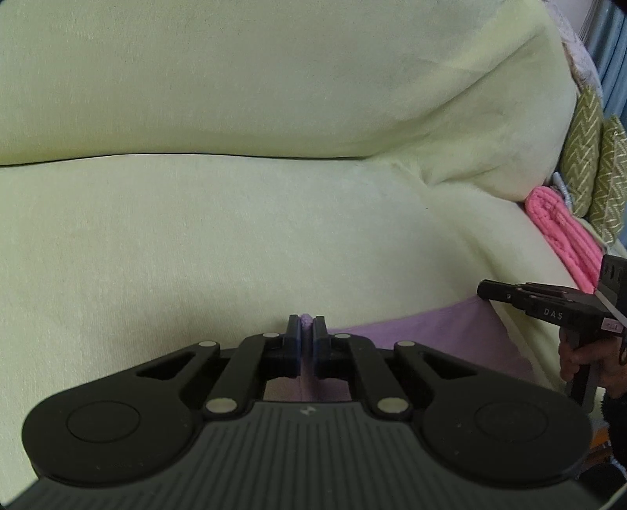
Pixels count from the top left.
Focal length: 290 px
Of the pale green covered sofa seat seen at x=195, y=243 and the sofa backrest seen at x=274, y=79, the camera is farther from the sofa backrest.
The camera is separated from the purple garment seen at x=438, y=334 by 22.0 cm.
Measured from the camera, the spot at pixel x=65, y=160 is 22.1 cm away.
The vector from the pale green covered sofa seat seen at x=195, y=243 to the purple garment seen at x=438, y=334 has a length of 21.0 cm.
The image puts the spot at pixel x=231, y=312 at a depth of 18.3 cm.
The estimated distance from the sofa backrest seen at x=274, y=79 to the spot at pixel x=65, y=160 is 24.9 cm.
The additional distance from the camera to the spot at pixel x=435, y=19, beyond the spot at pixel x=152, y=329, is 10.8 cm.
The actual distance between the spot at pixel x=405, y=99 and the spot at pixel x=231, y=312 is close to 36.0 cm.
